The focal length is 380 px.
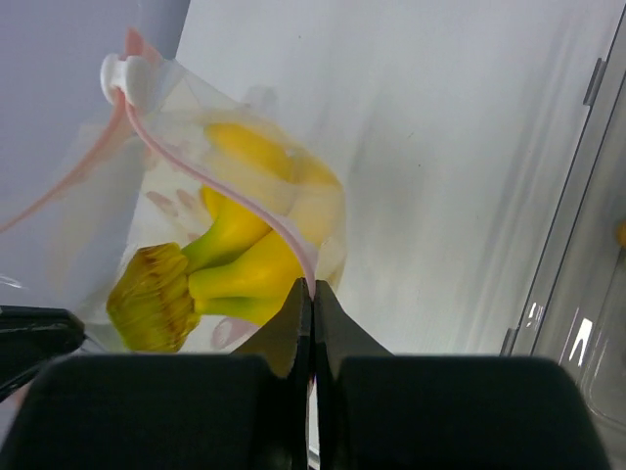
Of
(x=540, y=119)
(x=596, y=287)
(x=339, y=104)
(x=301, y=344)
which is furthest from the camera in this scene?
(x=339, y=104)

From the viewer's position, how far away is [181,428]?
3.1 cm

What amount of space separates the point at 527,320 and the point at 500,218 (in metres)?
0.102

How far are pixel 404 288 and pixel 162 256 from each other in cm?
30.5

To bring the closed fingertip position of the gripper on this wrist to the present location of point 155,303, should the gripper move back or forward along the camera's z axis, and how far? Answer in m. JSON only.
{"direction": "forward", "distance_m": 0.026}

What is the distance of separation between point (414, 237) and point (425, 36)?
0.774 feet

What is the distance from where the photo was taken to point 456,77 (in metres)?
0.423

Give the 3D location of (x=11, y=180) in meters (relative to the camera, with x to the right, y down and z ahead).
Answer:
(-0.449, -0.086, 0.556)

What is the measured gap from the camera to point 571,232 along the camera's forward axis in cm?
35.5

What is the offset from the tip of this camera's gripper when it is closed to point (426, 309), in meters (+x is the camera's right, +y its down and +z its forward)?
(0.120, 0.057, 0.263)

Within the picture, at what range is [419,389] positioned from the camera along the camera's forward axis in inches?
1.29

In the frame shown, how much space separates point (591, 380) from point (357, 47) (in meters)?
0.444

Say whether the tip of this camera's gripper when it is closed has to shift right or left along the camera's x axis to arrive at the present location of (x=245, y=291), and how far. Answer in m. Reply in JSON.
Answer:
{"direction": "left", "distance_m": 0.033}

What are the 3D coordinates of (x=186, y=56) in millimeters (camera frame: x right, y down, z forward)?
(-225, -315, 654)

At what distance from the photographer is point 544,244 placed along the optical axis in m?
0.365

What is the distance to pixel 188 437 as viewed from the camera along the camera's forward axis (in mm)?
30

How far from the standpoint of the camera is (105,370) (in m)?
0.034

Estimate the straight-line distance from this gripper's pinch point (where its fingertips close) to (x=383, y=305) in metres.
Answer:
0.303

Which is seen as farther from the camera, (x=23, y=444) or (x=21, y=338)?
(x=21, y=338)

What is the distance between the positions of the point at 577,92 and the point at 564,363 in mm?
256

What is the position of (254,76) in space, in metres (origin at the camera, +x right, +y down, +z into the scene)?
(-0.093, -0.242, 0.570)

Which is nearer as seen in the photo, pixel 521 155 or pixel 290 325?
pixel 290 325

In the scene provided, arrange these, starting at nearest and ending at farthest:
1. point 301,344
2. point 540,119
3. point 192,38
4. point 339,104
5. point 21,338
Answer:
point 301,344 → point 21,338 → point 540,119 → point 339,104 → point 192,38

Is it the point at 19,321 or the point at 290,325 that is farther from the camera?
the point at 19,321

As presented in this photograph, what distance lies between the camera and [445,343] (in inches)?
15.75

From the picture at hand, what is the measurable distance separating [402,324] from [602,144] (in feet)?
0.850

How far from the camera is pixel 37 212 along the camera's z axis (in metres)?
0.593
